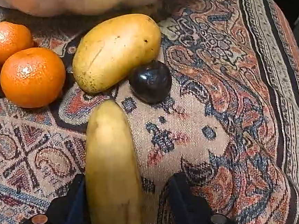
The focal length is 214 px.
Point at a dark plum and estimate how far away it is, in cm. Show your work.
Pixel: (150, 82)
Edge pixels: (133, 92), (171, 75)
Size in the image = √((171 - 133)² + (92 - 75)²) = 42 px
Physical size ≈ 2.9 cm
Distance = focal length × physical size / size in the image = 214 × 2.9 / 42 = 14.8 cm
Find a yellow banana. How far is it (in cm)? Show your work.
Pixel: (112, 182)
Edge pixels: (86, 191), (141, 184)
Size in the image = √((141 - 86)² + (191 - 184)²) = 55 px
Physical size ≈ 2.9 cm
Distance = focal length × physical size / size in the image = 214 × 2.9 / 55 = 11.3 cm
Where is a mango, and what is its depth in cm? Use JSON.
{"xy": [116, 51], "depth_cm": 13.7}
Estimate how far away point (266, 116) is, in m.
0.141
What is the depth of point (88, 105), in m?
0.150
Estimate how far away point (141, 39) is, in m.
0.139
